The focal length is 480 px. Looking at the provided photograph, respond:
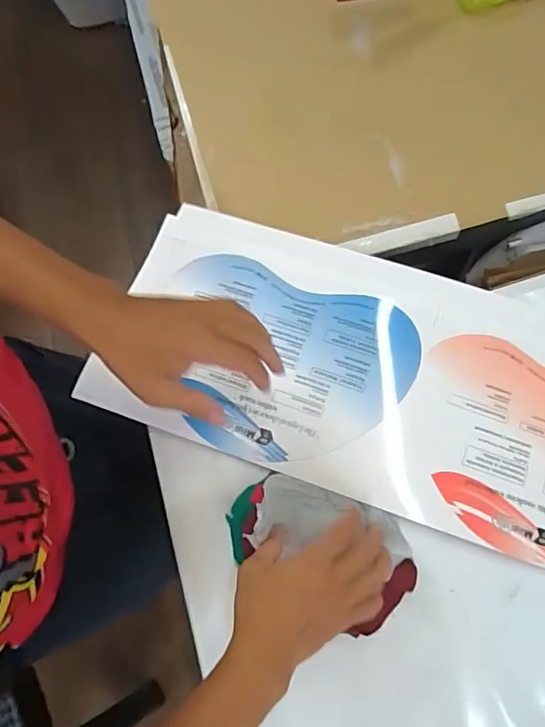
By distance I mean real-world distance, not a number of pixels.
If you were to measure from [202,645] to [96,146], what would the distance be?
1.82 meters

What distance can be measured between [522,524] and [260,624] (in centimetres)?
28.0

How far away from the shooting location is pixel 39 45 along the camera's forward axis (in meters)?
1.77

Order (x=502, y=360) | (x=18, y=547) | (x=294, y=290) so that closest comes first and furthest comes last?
(x=18, y=547) → (x=502, y=360) → (x=294, y=290)

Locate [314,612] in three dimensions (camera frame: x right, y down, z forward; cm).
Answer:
(4.0, 20.7, 37.9)

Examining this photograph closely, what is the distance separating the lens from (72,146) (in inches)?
76.20

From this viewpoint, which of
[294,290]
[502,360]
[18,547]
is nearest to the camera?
[18,547]

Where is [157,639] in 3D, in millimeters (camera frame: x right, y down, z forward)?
(-234, 632, 1111)

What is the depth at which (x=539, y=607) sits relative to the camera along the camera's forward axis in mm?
432

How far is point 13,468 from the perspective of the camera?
0.37 m

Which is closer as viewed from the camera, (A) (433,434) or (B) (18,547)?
(B) (18,547)

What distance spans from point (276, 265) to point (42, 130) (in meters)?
1.70

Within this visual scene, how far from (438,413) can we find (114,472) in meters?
0.39

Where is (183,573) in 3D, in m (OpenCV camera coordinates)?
(-0.081, 0.224, 0.514)

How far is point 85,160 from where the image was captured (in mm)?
1937

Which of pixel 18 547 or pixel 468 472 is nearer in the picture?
pixel 18 547

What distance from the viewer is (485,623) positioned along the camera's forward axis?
0.44 m

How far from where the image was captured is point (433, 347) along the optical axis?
0.52 m

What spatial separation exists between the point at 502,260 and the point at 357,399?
1.089ft

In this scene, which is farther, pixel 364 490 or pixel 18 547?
pixel 364 490

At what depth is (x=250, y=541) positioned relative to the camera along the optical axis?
48.4 cm

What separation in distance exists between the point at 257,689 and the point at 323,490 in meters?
0.19

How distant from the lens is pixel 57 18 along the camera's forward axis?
1.69 metres
